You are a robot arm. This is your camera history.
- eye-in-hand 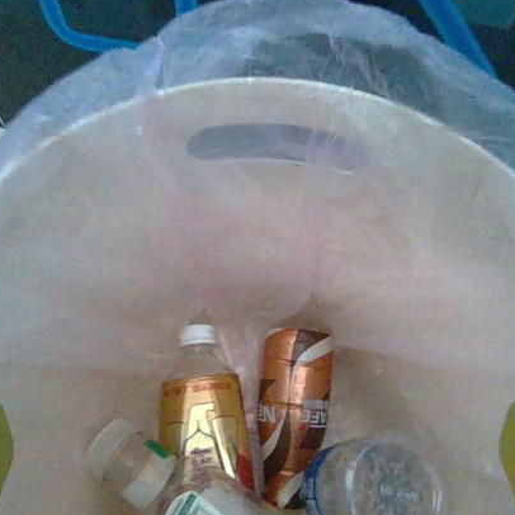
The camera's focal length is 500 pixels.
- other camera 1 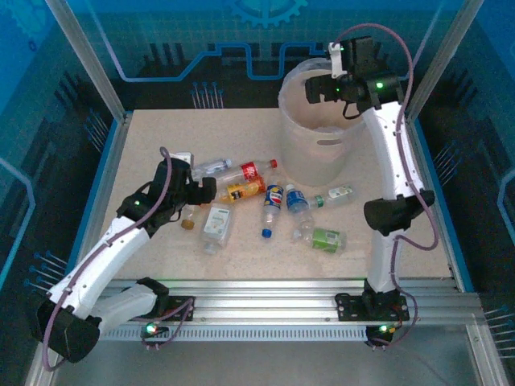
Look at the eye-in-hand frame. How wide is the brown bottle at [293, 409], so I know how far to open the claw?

Something like 5.5 centimeters.

